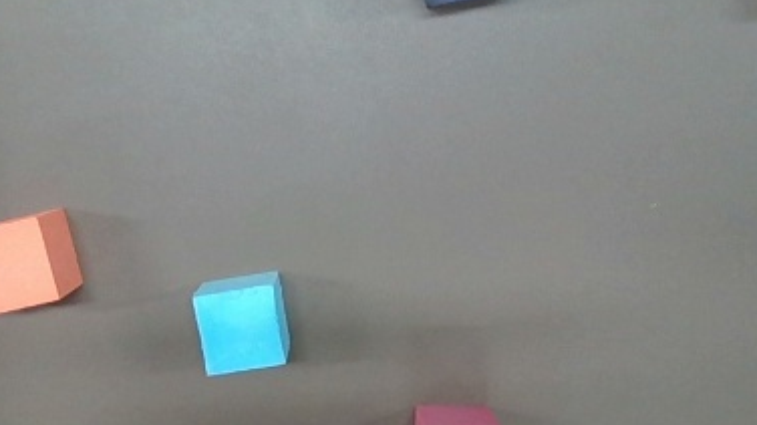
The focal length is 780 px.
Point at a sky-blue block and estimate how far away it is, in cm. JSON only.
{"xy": [242, 325], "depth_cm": 55.4}
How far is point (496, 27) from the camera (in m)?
0.574
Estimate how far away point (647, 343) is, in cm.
61.5
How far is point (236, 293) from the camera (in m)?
0.550
